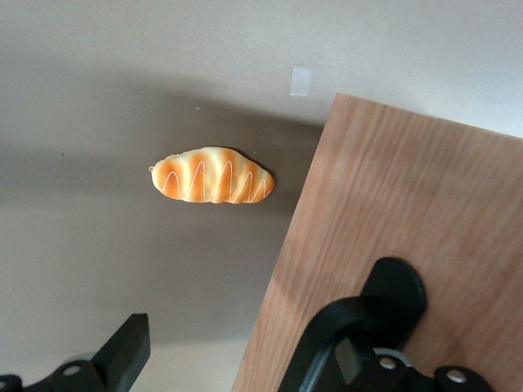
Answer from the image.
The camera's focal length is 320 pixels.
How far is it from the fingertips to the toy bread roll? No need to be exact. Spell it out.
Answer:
nineteen centimetres
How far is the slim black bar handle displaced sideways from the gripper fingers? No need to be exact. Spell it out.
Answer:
right by seven centimetres
